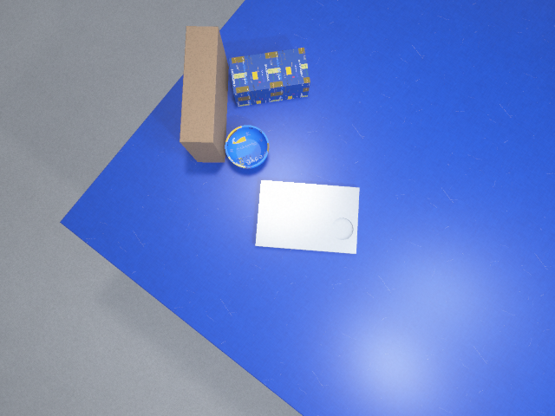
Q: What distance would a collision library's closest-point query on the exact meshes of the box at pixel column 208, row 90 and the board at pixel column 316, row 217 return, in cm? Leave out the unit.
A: 7.8
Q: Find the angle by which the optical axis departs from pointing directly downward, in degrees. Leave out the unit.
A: 7
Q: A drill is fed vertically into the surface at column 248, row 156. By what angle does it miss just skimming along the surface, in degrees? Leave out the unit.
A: 90
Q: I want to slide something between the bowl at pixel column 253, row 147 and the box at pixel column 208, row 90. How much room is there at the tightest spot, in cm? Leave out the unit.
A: 0.5
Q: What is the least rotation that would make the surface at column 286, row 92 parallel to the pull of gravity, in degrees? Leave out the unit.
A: 0
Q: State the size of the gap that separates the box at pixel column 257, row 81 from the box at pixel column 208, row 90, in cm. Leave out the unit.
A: 0.8
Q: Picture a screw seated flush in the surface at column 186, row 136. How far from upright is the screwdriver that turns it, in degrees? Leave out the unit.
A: 0
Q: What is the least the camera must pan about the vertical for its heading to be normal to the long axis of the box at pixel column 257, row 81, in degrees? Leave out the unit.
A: 9
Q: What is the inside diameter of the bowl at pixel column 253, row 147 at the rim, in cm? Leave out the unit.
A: 7.4
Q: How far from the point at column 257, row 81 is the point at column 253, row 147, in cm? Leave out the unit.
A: 11.8
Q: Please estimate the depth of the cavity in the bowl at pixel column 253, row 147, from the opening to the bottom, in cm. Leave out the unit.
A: 3.0
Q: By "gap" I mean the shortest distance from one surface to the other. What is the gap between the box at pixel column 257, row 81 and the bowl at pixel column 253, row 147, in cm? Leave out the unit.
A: 5.4
